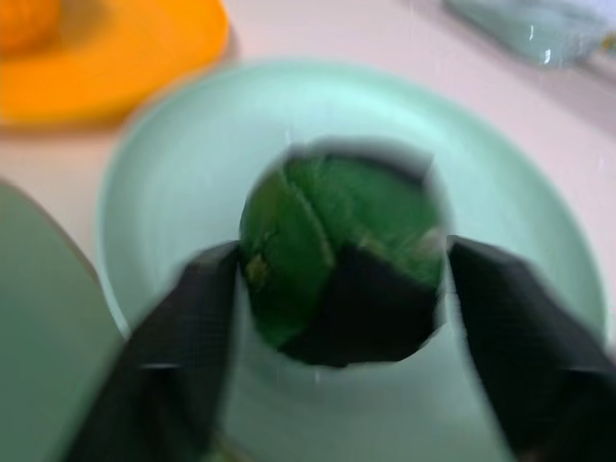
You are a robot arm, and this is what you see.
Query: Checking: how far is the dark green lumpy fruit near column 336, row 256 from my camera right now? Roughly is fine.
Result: 8 centimetres
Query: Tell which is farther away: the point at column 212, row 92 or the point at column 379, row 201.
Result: The point at column 212, row 92
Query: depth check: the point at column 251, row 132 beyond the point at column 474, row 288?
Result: Yes
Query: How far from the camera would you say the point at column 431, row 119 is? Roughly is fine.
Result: 21 centimetres
